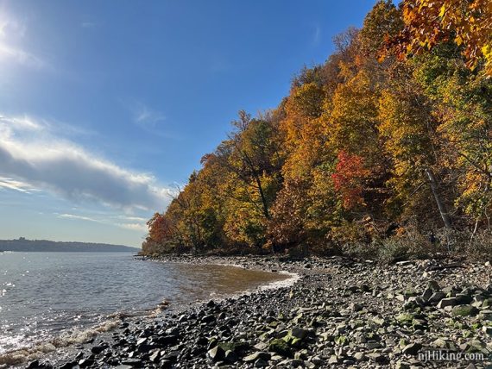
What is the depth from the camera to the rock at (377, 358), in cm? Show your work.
Edge pixels: (368, 355), (389, 361)
Real span across the view ≈ 39.1 cm
Span in pixels = sqrt((389 - 368)^2 + (361 - 355)^2) = 22 px
Focal length ≈ 330 px
Depth = focal length * real span / span in pixels = 330 * 39.1 / 22 = 586.5 cm
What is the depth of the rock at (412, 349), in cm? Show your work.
Edge pixels: (402, 350), (421, 347)
Real span across the view ≈ 37.0 cm
Span in pixels = sqrt((421 - 402)^2 + (350 - 347)^2) = 19 px
Depth = focal length * real span / span in pixels = 330 * 37.0 / 19 = 642.6 cm
